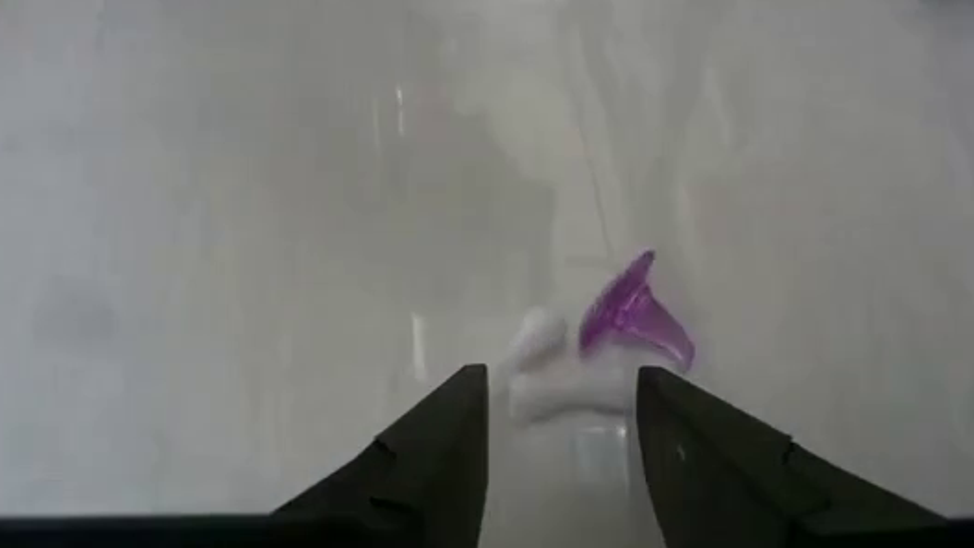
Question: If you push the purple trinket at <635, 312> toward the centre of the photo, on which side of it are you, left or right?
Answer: right

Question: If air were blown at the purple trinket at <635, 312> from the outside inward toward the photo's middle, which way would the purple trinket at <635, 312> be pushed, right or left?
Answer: left

